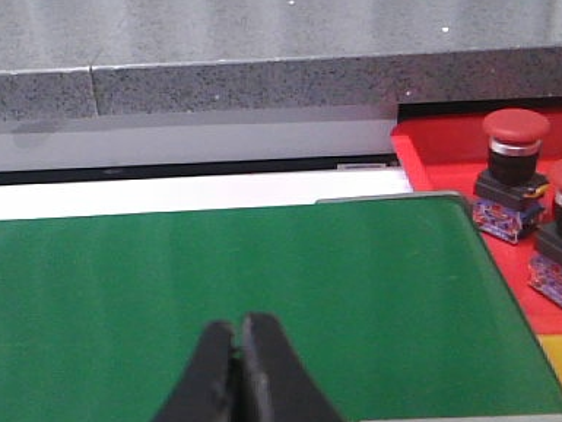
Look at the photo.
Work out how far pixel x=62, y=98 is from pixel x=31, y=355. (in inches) 10.9 inches.
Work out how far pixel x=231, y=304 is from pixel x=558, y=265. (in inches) 7.6 inches.
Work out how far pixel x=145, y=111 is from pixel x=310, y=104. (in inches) 4.8 inches.
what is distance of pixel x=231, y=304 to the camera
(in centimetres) 31.0 centimetres.
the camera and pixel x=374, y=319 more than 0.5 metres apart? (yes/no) No.
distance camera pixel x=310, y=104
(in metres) 0.524 metres.
